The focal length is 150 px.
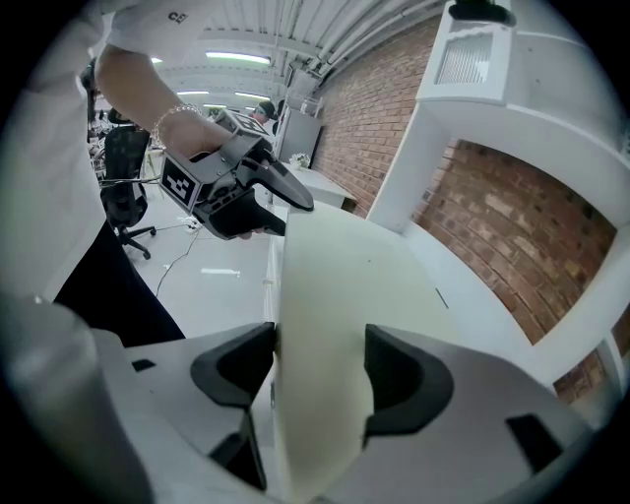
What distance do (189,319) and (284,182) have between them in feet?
3.663

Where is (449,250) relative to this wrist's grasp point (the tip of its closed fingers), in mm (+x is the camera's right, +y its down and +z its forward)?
(504, -47, 335)

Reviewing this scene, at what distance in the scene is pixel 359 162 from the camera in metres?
1.111

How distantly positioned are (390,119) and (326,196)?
2.432 ft

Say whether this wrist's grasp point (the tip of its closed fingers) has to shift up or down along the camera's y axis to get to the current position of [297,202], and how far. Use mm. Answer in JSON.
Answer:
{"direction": "up", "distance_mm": 114}

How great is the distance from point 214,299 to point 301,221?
1114mm

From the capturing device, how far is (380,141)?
34.99 inches

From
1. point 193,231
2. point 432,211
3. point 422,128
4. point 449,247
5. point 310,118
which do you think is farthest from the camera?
point 310,118

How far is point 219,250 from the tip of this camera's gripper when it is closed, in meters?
1.488

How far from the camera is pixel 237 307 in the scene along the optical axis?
95.2 centimetres

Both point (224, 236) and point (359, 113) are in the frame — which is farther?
point (359, 113)

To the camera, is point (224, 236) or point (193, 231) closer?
point (224, 236)

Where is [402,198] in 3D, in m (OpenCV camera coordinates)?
(0.357, -0.208, 0.543)

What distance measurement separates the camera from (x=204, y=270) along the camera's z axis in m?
1.065

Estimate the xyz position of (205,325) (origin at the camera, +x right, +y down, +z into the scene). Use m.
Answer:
(-0.710, 0.494, 0.768)

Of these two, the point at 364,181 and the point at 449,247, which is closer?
the point at 449,247

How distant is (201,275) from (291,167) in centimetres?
137.8

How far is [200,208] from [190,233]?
1.627 meters

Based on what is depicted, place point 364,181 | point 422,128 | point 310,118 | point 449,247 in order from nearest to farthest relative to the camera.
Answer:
1. point 422,128
2. point 449,247
3. point 364,181
4. point 310,118

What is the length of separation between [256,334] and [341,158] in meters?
1.676

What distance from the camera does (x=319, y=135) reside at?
203.7cm

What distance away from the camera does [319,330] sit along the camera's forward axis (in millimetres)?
105

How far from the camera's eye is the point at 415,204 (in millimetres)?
579

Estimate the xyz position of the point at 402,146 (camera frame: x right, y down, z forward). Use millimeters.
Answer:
(298, -353, 407)

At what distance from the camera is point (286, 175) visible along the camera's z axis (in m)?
0.175

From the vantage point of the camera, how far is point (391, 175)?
470 millimetres

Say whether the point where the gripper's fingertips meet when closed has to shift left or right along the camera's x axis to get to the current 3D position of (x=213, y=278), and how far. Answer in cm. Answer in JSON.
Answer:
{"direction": "left", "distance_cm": 81.3}
